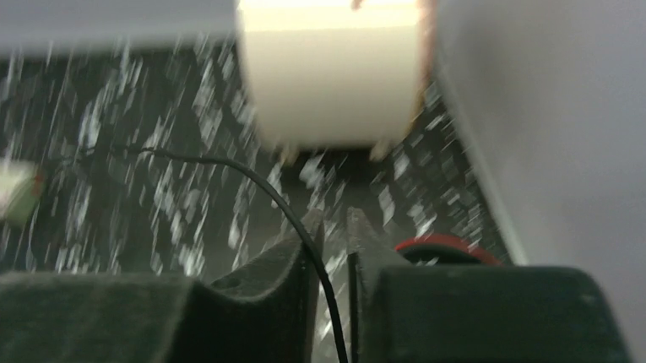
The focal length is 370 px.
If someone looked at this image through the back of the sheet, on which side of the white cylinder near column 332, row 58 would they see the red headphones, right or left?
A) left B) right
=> A
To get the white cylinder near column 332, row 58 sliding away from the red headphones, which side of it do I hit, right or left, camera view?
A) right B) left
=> A
